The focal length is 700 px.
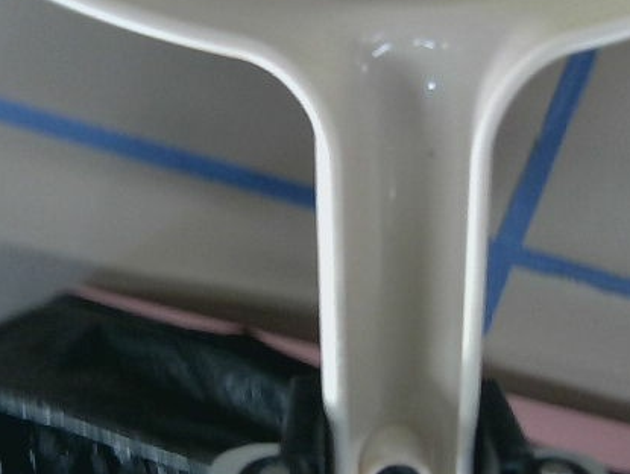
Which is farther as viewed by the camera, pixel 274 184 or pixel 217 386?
pixel 274 184

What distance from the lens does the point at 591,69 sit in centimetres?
26.8

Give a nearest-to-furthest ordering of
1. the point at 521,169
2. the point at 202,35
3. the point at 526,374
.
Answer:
1. the point at 202,35
2. the point at 521,169
3. the point at 526,374

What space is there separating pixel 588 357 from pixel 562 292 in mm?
32

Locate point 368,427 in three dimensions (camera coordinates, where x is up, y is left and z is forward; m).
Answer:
(-0.039, -0.011, 0.142)

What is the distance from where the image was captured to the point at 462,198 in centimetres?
13.6

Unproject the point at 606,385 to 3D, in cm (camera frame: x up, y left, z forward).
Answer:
(-6.4, -12.7, 29.8)

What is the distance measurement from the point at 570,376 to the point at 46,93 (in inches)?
9.93

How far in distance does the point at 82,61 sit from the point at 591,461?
0.832ft

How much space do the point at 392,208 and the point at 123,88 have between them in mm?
186

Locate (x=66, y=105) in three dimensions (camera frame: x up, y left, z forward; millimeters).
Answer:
(54, 103, 299)

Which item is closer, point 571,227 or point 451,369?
point 451,369

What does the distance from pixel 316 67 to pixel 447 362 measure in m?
0.063

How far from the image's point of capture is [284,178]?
11.57 inches

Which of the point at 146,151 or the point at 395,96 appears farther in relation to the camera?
the point at 146,151

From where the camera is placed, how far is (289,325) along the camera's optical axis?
1.011ft

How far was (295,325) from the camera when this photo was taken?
0.308m

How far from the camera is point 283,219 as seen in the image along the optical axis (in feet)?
0.976

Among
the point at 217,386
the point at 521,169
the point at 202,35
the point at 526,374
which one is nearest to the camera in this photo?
the point at 202,35

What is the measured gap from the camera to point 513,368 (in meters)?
0.302

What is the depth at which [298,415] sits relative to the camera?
0.134 metres

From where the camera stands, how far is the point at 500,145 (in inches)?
10.98

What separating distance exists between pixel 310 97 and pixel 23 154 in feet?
0.694
